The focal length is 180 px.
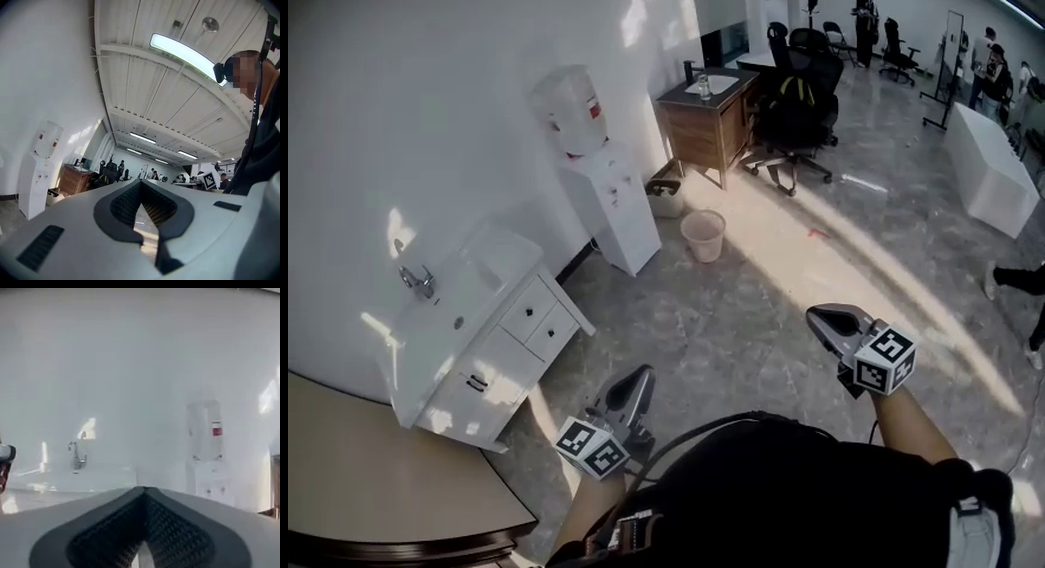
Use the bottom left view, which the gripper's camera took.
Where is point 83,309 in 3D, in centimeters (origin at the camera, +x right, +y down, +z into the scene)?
(-60.3, -121.9, 162.2)

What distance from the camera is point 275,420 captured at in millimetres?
1764

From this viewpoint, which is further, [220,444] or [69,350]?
[69,350]

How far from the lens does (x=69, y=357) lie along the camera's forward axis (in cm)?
164.4

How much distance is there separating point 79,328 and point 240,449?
2.074 metres

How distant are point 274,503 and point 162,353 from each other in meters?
2.027

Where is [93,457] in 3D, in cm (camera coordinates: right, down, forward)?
(-43.1, 28.0, 169.8)

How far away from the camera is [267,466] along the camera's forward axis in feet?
5.848

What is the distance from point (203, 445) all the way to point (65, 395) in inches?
51.09

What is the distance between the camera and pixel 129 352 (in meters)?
1.665

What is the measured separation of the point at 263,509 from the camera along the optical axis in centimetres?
180.6

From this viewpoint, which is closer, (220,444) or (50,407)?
(220,444)

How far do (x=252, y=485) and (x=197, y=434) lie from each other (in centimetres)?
106.7

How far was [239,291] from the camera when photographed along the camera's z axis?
1.678 meters

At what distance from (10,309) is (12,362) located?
684 mm

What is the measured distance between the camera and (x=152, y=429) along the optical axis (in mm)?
1708

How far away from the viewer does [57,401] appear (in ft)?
5.445

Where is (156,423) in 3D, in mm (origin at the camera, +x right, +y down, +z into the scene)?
(151, -38, 1707)

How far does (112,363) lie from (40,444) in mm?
1048

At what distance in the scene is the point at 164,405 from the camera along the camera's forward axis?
1703 millimetres

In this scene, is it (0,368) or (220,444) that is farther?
(0,368)
